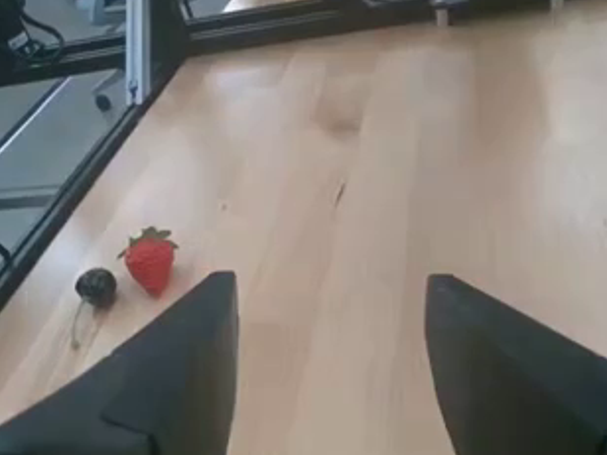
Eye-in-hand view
- narrower than 50 millimetres, the strawberry at <146, 255>? True or false?
- true
- Estimate the distance from the camera to the strawberry at <146, 255>. (Unit: millimeters)
- 415 millimetres
